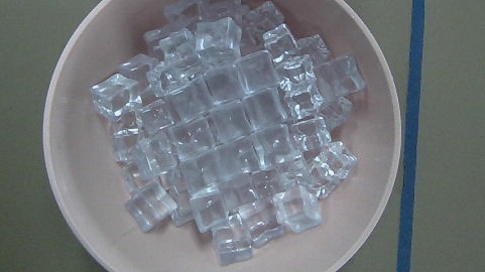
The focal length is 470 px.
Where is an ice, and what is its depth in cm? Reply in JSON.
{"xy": [297, 206], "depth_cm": 30.9}
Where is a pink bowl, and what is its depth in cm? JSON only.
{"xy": [167, 263], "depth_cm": 29.7}
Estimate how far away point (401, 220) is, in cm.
35.7
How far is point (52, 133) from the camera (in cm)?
26.7
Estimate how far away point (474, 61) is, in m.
0.359
